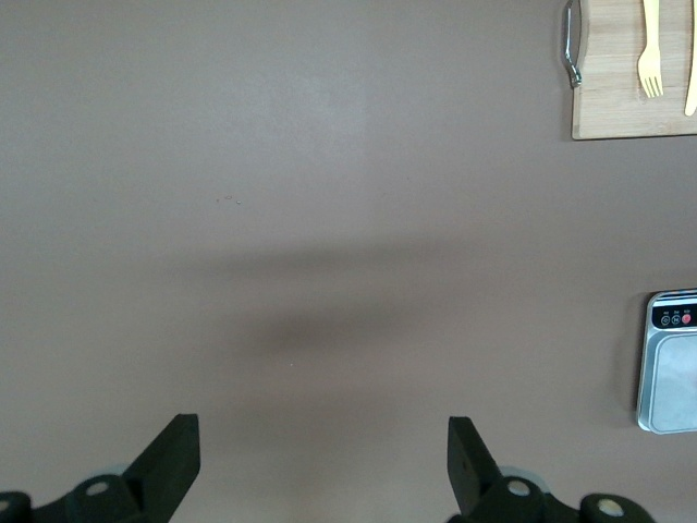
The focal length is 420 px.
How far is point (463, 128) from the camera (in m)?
0.496
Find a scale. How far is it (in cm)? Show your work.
Pixel: (667, 408)
Endpoints: (667, 291), (667, 433)
Size in the image = 433 - 291 = 142 px
True size ≈ 19.8 cm
Depth = focal length · true size / size in the image = 420 · 19.8 / 142 = 58.6 cm
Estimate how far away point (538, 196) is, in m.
0.521
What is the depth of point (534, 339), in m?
0.564
